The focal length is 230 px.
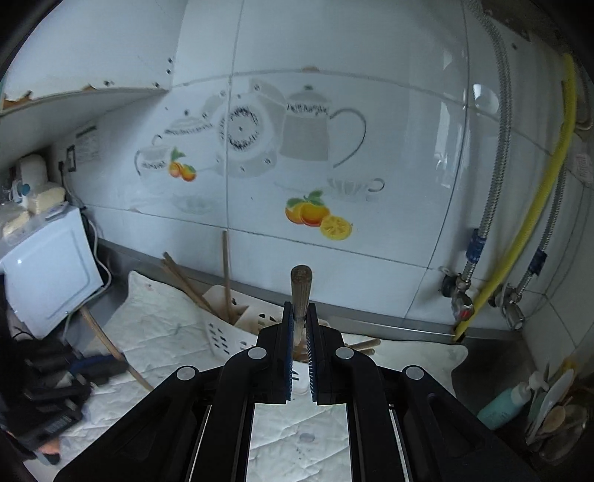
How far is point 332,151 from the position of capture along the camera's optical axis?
277 mm

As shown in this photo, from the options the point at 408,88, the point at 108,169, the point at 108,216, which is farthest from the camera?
the point at 108,216

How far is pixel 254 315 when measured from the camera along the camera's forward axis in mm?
359

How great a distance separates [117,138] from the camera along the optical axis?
341mm

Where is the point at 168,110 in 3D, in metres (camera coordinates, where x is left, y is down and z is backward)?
(0.220, -0.245, -0.294)

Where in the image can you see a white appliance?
[48, 267]

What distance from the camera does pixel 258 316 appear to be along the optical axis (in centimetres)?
35.9

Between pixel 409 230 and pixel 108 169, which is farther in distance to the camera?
pixel 108 169

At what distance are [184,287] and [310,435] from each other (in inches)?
11.73

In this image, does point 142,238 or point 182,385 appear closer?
point 182,385

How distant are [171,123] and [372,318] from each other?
490 mm

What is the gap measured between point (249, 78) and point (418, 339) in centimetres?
50.7

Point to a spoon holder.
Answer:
(242, 326)

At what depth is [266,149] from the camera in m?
0.296

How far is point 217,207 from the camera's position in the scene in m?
0.361

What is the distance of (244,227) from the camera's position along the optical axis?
0.365m

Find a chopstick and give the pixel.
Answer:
(108, 341)

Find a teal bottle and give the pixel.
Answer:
(505, 404)

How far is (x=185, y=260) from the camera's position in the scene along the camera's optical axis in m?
0.441

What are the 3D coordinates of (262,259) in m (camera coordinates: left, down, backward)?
(0.057, 0.013, -0.386)

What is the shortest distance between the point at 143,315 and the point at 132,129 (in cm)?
41.7
